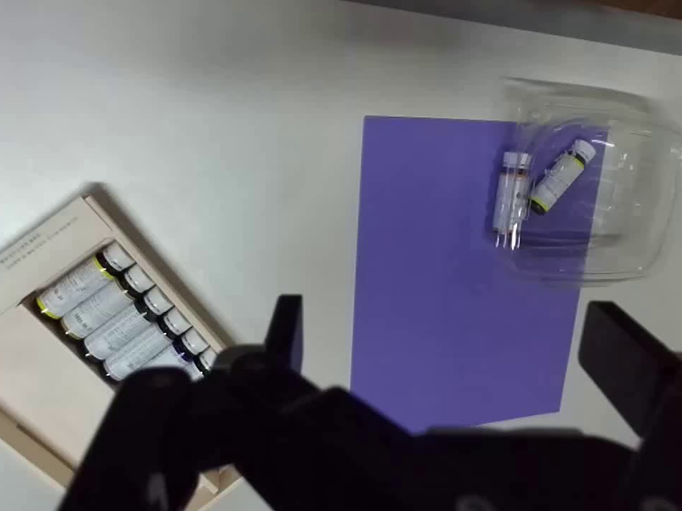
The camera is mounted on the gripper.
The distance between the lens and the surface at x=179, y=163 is 425 millimeters.
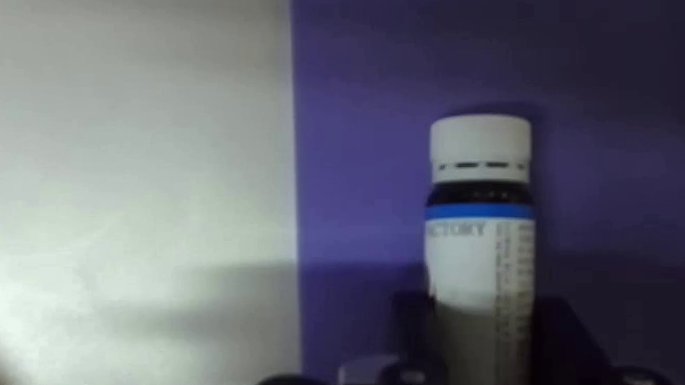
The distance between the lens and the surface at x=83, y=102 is 183 millimeters.
